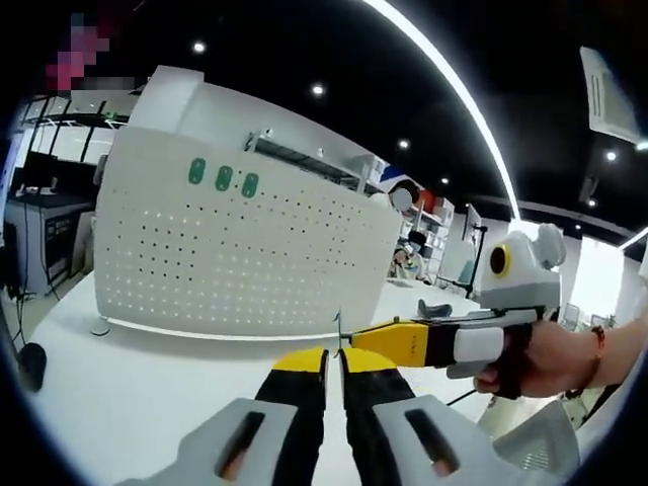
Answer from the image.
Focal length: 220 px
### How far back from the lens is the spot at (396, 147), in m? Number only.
3.49

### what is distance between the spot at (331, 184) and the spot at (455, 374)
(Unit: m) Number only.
0.41

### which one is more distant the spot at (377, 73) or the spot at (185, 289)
spot at (377, 73)

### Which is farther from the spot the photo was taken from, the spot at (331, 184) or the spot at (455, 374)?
spot at (331, 184)

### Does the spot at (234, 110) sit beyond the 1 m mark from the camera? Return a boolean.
true

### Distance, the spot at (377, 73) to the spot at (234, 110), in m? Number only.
1.84

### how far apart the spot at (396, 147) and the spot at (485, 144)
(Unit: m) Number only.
1.65

